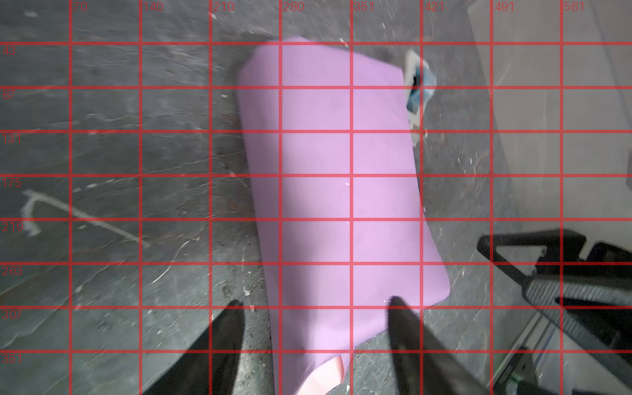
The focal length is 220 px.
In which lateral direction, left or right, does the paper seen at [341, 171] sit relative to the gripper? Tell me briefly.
Hmm, right.
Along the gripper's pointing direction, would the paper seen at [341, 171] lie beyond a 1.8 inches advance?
Yes
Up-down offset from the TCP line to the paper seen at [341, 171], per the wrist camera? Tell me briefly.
Around 1.1 inches up, I think.
